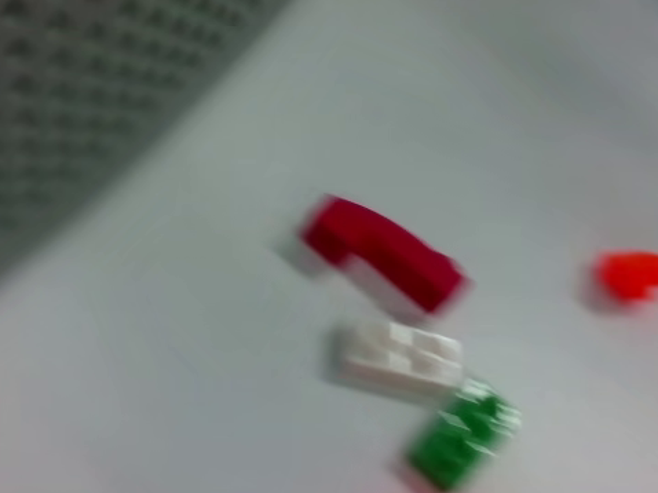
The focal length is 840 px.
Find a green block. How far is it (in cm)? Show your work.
Position in the image: (460, 437)
Edge pixels: (425, 480), (499, 395)
Apparent size = √((499 - 425)² + (480 - 395)²) = 113 px
Physical size ≈ 3.3 cm
Depth = focal length × physical size / apparent size = 840 × 3.3 / 113 = 24.5 cm
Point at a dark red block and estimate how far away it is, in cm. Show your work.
Position in the image: (384, 256)
Edge pixels: (313, 218), (456, 290)
Apparent size = √((456 - 313)² + (290 - 218)²) = 160 px
Physical size ≈ 4.7 cm
Depth = focal length × physical size / apparent size = 840 × 4.7 / 160 = 24.7 cm
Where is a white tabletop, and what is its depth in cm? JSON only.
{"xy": [92, 460], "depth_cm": 21.9}
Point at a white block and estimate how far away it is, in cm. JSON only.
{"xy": [397, 355], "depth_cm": 23.8}
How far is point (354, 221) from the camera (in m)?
0.250
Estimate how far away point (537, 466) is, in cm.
24.4
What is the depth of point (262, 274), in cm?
25.3
